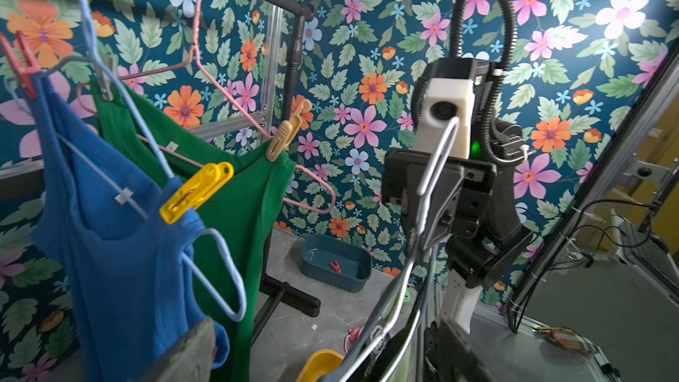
1. Should the gripper move right or left so that it ends up farther from the red clothespin seen at (23, 70)?
right
2. In the wrist camera image, does the red clothespin seen at (23, 70) need to be moved right or left to be at the tan clothespin seen at (289, 128)?
right
3. Can you tell me whether the gripper should move up or down in the image to get away from the red clothespin seen at (23, 70)?
down
